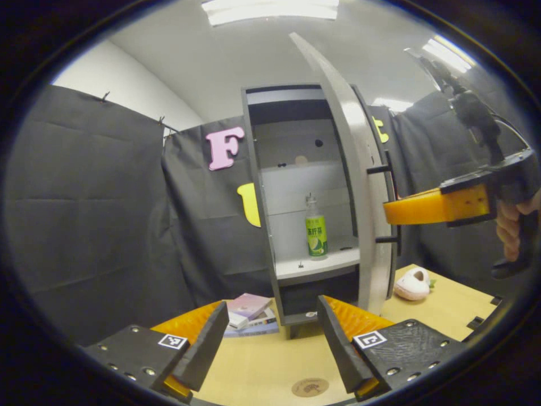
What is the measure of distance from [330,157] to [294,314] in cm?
85.8

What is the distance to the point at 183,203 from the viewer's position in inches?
49.34

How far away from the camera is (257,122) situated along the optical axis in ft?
2.466

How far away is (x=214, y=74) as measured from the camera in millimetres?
2045

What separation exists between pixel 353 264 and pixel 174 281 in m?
1.126

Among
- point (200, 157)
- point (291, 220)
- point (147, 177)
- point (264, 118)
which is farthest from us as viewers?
point (200, 157)

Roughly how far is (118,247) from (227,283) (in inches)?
31.48

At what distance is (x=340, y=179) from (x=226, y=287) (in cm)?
112.1

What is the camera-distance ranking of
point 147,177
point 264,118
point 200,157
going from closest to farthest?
1. point 264,118
2. point 147,177
3. point 200,157

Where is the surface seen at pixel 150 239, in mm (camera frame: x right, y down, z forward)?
(-785, 270, 979)

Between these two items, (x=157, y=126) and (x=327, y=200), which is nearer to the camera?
(x=327, y=200)

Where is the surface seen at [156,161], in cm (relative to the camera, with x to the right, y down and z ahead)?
(-92.2, -38.6, 123.3)

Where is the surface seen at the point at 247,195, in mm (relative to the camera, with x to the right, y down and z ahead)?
(-165, -60, 1282)

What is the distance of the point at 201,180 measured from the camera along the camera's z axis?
1.320m

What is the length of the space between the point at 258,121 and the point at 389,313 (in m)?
1.048

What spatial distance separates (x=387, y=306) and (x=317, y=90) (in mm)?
963

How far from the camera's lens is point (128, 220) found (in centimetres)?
83.6

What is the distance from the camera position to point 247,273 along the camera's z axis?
119.0cm

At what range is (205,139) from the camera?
55.29 inches

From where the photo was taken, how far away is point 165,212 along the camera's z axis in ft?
3.873

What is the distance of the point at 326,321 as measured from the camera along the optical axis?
10.2 centimetres

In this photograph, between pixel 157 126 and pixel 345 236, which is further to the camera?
pixel 157 126
